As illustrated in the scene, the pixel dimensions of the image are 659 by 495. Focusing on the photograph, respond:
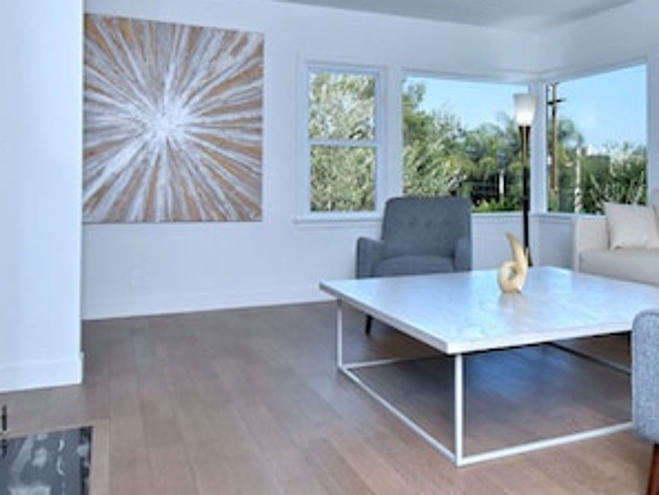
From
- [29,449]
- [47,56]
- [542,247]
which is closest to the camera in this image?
[29,449]

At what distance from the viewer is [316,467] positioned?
240 centimetres

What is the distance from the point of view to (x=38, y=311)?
3.53m

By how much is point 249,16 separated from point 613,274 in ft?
11.1

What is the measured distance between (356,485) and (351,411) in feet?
2.21

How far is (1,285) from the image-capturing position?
3.46 metres

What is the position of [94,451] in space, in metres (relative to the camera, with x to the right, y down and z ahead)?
(-0.81, 0.72, 2.68)

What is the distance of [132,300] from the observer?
17.2 feet

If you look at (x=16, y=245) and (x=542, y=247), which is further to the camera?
(x=542, y=247)

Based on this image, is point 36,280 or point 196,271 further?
point 196,271

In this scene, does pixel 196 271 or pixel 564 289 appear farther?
pixel 196 271

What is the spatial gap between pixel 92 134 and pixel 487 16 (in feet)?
10.9

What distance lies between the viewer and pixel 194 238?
5.34m

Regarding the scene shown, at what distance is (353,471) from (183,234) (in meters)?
3.29

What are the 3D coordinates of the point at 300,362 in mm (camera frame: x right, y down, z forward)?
(-126, 601, 3719)

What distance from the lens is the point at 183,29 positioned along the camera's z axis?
5.16 metres

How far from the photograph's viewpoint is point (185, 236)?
5.32 meters

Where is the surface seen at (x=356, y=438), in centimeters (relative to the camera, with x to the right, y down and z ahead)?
(12, 71, 263)

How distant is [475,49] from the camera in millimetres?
6037

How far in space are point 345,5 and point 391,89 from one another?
2.68 ft

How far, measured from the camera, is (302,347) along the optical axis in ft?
13.3

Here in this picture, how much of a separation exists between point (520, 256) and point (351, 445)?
1.16 metres

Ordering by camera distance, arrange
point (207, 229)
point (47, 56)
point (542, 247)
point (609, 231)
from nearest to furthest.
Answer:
1. point (47, 56)
2. point (609, 231)
3. point (207, 229)
4. point (542, 247)
